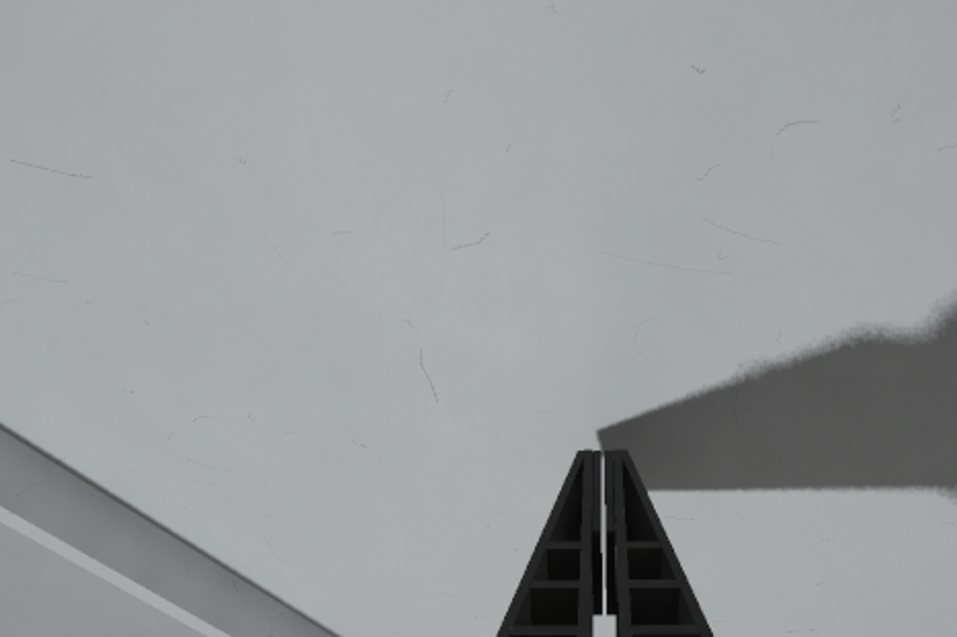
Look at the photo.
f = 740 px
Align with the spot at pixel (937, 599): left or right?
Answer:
right
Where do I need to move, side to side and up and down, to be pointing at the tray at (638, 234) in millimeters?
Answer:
right: 5 mm, up: 52 mm
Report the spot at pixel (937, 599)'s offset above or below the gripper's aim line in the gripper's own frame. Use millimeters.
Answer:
down: 37 mm
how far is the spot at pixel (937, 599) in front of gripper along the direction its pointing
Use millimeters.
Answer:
12 mm
